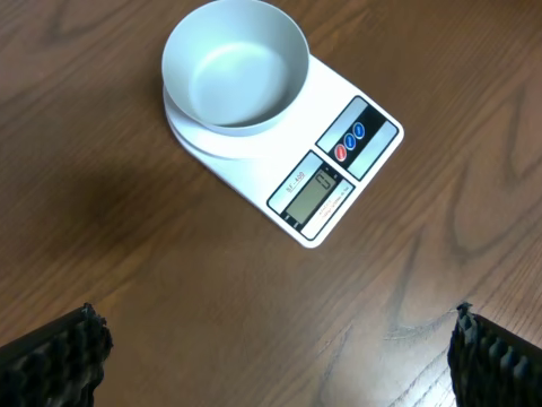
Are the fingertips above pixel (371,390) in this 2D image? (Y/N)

Y.

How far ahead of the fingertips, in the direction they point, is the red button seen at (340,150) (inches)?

10.4 in.

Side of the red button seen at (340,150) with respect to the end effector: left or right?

Right.

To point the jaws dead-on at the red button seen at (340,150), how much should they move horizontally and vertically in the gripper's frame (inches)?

2.2 in right; 1.4 in down.

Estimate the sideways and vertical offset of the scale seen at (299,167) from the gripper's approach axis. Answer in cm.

1.7 cm right; 4.9 cm down.

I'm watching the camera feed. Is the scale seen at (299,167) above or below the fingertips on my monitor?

Above.

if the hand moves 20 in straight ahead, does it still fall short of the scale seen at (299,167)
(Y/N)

N.

